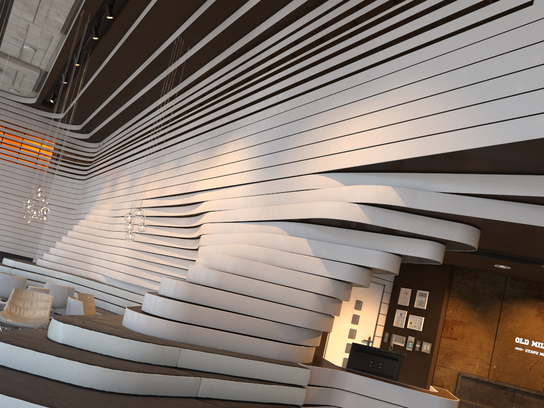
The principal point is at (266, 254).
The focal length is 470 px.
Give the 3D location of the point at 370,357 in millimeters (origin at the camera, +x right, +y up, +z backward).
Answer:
(1150, -1140, -5179)

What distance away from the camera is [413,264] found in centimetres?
731

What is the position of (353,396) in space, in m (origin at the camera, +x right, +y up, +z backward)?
(0.88, -1.44, -4.76)

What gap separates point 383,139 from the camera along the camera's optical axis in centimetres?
427

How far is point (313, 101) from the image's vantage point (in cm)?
543

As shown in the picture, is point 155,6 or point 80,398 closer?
point 80,398

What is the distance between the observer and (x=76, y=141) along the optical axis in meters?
16.9

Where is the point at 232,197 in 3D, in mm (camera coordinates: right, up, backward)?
(-470, 793, -6544)

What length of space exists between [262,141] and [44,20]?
266 inches

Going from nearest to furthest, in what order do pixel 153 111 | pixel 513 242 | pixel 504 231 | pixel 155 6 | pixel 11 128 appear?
pixel 504 231
pixel 513 242
pixel 155 6
pixel 153 111
pixel 11 128

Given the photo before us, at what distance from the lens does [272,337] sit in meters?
4.55

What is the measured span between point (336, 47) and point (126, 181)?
24.8ft

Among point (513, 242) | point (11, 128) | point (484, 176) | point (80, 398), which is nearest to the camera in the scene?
point (80, 398)

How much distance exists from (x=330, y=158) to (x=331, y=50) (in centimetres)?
141

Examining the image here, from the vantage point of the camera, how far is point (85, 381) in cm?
330

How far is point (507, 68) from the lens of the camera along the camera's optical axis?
337 cm

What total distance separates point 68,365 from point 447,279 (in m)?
5.29

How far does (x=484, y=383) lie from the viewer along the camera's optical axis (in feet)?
21.3

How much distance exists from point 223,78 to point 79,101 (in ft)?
24.8

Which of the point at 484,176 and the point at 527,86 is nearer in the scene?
the point at 527,86

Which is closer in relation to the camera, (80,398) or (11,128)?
(80,398)

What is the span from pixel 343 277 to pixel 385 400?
130 centimetres

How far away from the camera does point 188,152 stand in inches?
329
